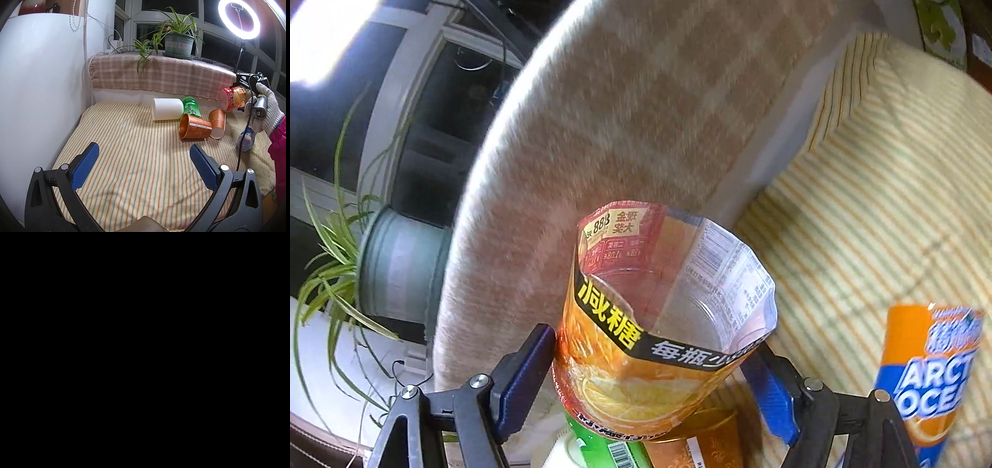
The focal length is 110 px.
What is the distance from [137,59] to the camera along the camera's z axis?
365mm

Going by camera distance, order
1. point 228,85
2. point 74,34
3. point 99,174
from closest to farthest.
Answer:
1. point 99,174
2. point 74,34
3. point 228,85

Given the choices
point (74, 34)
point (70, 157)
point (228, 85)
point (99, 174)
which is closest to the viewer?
point (99, 174)

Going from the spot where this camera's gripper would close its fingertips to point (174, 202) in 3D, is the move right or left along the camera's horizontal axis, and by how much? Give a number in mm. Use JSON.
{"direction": "right", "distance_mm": 59}

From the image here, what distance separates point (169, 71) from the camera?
1.224ft

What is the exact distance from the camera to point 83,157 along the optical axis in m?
0.08

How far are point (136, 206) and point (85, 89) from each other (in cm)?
46.2

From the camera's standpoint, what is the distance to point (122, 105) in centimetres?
44.8

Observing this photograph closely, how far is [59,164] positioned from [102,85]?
349mm

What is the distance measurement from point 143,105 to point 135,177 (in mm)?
305

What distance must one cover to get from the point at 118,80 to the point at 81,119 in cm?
21.5

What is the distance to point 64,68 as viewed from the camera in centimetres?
27.5

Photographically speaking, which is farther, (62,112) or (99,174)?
(62,112)

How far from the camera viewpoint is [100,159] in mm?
235

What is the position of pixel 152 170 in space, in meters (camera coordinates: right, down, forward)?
(0.021, 0.128, 0.220)

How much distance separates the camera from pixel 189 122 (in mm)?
264

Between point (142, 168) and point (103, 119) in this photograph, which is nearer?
point (142, 168)

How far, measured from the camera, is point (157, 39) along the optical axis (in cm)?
31.0

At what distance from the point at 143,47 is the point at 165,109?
0.715 feet

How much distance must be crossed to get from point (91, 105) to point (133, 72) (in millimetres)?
250

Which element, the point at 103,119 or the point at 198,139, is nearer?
the point at 198,139

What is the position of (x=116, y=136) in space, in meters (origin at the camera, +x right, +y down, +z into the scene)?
(-0.075, 0.068, 0.305)

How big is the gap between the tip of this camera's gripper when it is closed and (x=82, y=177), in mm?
82

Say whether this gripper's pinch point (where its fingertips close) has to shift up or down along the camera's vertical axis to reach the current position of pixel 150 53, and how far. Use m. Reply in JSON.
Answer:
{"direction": "up", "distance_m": 0.234}

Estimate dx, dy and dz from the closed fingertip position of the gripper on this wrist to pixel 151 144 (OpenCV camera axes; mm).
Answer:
(22, 50, 154)

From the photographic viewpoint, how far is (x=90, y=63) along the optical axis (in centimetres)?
38.6

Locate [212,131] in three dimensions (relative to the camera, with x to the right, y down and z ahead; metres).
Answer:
(0.213, 0.057, 0.284)
